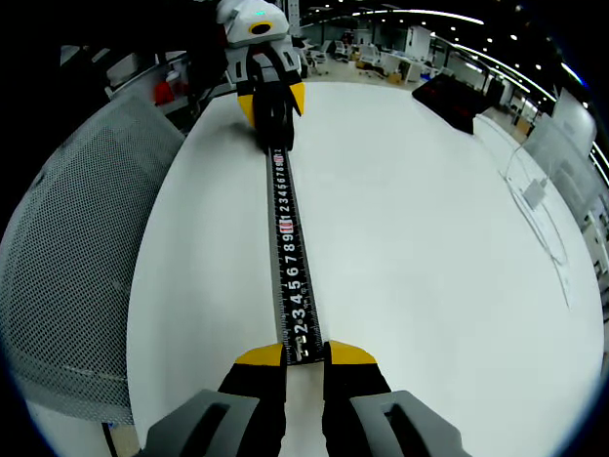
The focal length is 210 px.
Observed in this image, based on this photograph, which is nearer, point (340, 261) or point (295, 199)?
point (340, 261)

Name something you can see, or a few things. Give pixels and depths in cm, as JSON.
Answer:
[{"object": "blade", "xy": [289, 251], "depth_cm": 15.3}]

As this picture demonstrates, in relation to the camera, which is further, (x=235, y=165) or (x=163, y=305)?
(x=235, y=165)

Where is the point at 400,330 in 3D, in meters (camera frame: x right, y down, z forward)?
(0.068, 0.071, 0.122)

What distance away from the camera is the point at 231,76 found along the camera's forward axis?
22.2 cm

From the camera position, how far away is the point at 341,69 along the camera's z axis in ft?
9.71

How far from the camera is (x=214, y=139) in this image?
10.73 inches

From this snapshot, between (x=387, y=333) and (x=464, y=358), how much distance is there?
0.249 feet

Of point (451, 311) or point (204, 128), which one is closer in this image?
point (451, 311)

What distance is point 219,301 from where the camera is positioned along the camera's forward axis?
0.14 m

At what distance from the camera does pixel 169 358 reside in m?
0.11

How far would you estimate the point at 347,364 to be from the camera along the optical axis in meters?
0.07

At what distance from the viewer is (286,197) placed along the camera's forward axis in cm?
18.6

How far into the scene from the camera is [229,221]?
0.18 metres

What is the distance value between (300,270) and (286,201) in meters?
0.07

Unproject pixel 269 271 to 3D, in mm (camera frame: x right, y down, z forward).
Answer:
(-26, 32, 151)

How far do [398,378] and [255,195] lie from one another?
0.648 feet

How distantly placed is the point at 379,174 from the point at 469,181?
0.15 metres
